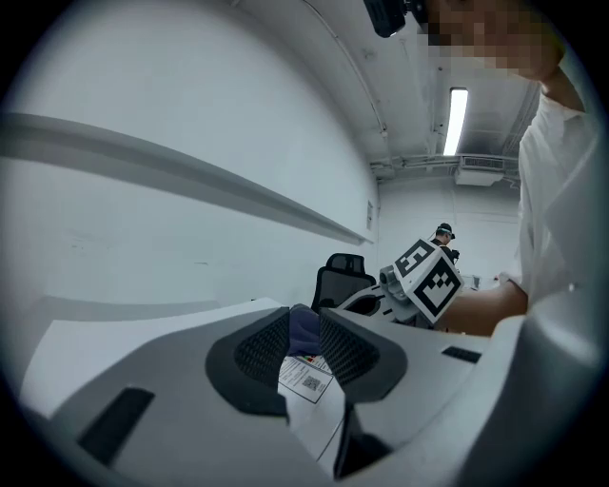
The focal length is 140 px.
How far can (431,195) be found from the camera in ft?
7.984

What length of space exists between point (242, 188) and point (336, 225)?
1.185 metres

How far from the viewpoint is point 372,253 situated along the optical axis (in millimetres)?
2960

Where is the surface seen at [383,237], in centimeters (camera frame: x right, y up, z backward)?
(179.9, 10.2, -301.8)

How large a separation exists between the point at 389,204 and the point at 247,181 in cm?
327.4

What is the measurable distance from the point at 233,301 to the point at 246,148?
961 millimetres

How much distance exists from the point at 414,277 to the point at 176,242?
0.916m

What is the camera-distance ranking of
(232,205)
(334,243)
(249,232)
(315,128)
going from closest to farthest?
1. (232,205)
2. (249,232)
3. (315,128)
4. (334,243)

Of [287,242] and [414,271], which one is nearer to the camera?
[414,271]

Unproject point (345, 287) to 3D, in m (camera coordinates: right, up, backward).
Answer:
(0.340, -0.371, -1.102)

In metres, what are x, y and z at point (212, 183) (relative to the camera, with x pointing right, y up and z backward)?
(-0.529, 0.343, -0.722)

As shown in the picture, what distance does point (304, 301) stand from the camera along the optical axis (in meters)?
1.469

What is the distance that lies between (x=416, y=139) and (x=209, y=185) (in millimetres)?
3072

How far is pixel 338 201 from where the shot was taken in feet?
5.140

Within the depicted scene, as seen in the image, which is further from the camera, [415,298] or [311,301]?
[311,301]

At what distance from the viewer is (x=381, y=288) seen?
0.206m

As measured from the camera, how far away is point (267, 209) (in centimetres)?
104.0

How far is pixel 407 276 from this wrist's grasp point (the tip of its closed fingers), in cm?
12.1

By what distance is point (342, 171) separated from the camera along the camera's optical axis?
5.268ft

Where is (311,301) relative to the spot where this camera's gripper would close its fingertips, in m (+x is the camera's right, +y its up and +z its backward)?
(0.083, -0.633, -1.451)

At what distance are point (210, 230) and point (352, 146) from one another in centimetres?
217.6

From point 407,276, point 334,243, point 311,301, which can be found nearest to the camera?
point 407,276

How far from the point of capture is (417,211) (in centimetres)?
260.6

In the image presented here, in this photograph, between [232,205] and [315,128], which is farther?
[315,128]

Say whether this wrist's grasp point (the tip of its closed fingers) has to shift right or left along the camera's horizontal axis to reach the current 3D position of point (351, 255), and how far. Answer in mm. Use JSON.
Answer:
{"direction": "right", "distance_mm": 393}

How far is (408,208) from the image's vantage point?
272.4 centimetres

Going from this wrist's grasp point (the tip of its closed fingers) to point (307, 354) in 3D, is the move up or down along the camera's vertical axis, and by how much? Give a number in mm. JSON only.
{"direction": "down", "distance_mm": 105}
